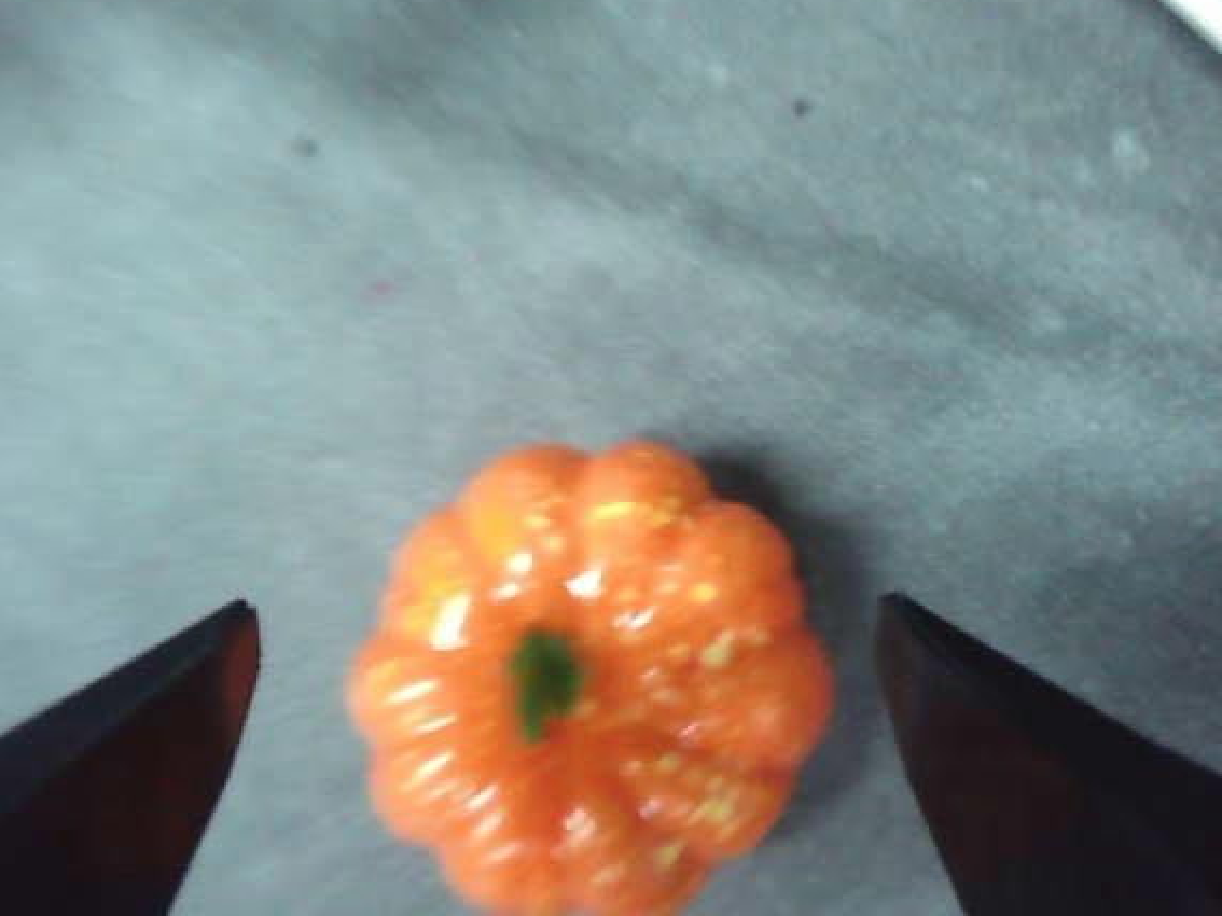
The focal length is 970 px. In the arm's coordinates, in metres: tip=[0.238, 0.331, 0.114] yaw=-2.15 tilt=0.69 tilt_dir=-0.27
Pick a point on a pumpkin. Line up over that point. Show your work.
Pumpkin: pixel (591, 675)
Spot straight below the gripper: (621, 639)
Gap right in the image ≈ -0.005 m
Gap up in the image ≈ -0.006 m
Image right, in the arm's axes = (cos(yaw), sin(yaw)) = (cos(-2.15), sin(-2.15)) = (-0.547, -0.837)
Image up, in the arm's axes = (-sin(yaw), cos(yaw)) = (0.837, -0.547)
Move = gap right * image right + gap up * image up = -0.005 * (-0.547, -0.837) + (-0.006) * (0.837, -0.547) = (-0.002, 0.007) m
Goal = tip + move = (0.238, 0.331) + (-0.002, 0.007) = (0.236, 0.338) m
Distance to move = sqrt((-0.002)^2 + 0.007^2) = 0.007 m
Lined up before the move (within 0.02 m)? 0.007 < 0.02, so yes
